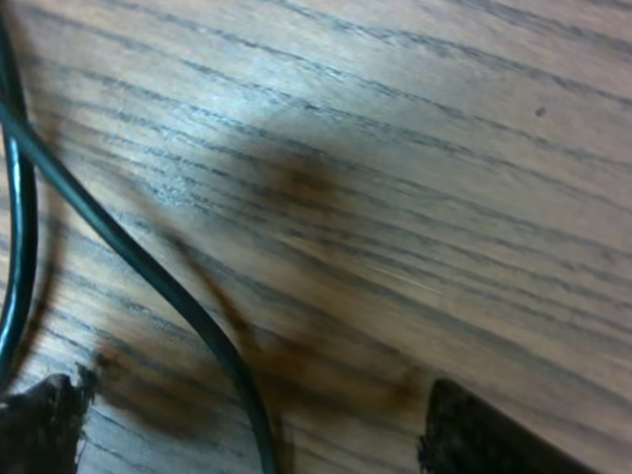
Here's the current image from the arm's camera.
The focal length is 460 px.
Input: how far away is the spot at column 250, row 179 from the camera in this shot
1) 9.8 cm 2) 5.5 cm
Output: 1
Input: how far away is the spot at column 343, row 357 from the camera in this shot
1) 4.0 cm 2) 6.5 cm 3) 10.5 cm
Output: 3
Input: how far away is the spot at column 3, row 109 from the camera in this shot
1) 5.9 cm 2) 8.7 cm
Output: 2
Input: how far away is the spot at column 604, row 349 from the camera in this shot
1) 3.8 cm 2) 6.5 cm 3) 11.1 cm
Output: 3
